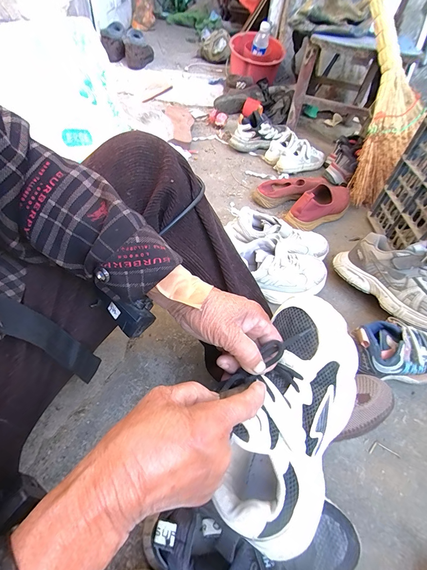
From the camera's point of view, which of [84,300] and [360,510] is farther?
[360,510]

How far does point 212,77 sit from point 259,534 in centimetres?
162.3

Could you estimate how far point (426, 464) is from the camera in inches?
15.67

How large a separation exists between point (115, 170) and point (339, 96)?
133.5 cm

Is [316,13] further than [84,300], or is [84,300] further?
[316,13]

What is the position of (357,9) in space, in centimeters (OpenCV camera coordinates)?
(44.0, -84.0, 85.6)

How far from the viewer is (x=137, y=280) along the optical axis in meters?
0.248

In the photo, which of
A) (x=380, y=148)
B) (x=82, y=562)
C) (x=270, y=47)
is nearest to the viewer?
(x=82, y=562)

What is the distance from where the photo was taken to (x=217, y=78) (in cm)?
134.0

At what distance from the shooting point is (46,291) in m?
0.279

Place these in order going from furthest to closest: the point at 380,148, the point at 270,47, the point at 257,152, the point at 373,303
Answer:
the point at 270,47
the point at 257,152
the point at 380,148
the point at 373,303

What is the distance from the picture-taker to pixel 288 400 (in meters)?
0.258

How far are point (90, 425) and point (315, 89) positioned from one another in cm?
147.2

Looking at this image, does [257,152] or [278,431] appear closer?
[278,431]

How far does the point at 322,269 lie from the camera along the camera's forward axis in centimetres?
56.1

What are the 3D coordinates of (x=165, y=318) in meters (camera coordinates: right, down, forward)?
(-0.089, 0.061, 0.519)

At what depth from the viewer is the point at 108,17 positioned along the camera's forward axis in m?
1.436

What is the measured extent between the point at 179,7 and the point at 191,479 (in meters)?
2.882

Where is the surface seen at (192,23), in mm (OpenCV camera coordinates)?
(-148, -1802, 1931)

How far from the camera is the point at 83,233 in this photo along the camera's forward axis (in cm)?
24.7

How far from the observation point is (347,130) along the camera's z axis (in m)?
1.244

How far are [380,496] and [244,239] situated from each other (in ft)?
1.520

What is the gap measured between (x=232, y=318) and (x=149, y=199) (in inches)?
6.71
